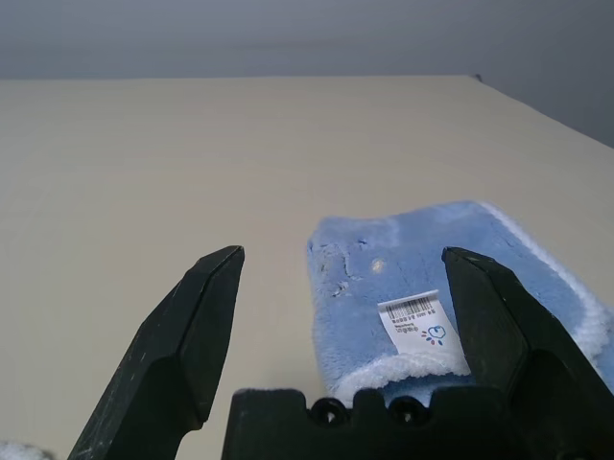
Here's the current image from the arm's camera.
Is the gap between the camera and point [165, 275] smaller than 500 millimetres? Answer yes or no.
Yes.
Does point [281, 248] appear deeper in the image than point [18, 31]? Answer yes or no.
No.
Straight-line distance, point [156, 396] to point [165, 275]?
Point [165, 275] lies at a distance from point [156, 396] of about 188 millimetres.
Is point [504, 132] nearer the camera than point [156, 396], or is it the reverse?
Measured from the camera, the closer of point [504, 132] and point [156, 396] is point [156, 396].
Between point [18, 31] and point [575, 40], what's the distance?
From point [18, 31] to point [575, 40] it is 1183 millimetres.
